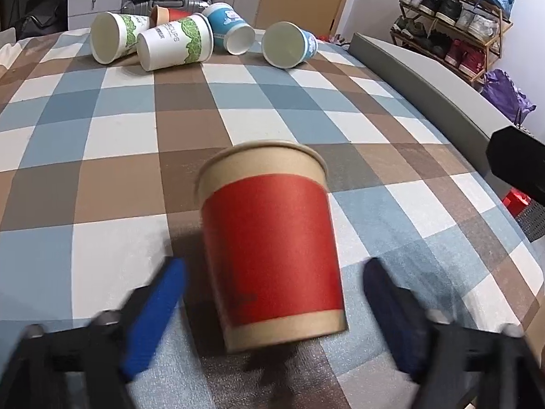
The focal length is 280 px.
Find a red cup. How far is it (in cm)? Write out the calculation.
Position in the image: (261, 193)
Edge pixels: (206, 253), (333, 231)
Size in the image = sqrt((333 - 206)^2 + (253 - 231)^2) = 129 px
Physical size: about 5.4 cm
Distance = focal length * physical size / size in the image = 280 * 5.4 / 129 = 11.7 cm
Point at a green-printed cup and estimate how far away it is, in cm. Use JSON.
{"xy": [174, 42], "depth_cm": 28.0}
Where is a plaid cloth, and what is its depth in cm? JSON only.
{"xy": [50, 193], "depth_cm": 15.2}
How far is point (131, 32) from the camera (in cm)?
28.6
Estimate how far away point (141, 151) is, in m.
0.203
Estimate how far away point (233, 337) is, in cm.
9.6
